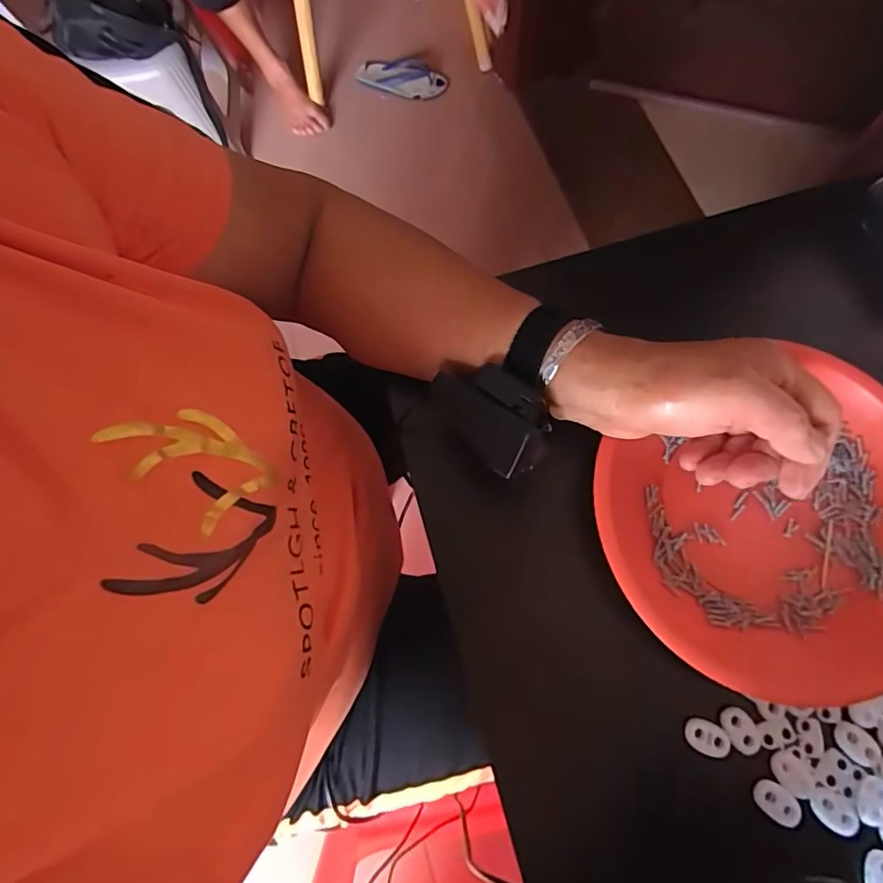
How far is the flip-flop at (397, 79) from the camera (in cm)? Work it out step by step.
Edges: (356, 79), (448, 79)
Physical span ≈ 24.5 cm
Span in pixels = 448 - 356 = 92 px
Focal length ≈ 540 px
Distance from the camera = focal length × physical span / span in pixels = 540 × 24.5 / 92 = 143.8 cm
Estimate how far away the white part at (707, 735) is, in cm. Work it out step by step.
Edges: (684, 726), (730, 750)
Physical span ≈ 2.8 cm
Span in pixels = √((730 - 684)² + (750 - 726)²) = 52 px
Distance from the camera = focal length × physical span / span in pixels = 540 × 2.8 / 52 = 29.1 cm
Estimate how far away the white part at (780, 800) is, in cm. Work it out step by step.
Edges: (756, 784), (800, 822)
Physical span ≈ 3.0 cm
Span in pixels = √((800 - 756)² + (822 - 784)²) = 58 px
Distance from the camera = focal length × physical span / span in pixels = 540 × 3.0 / 58 = 27.9 cm
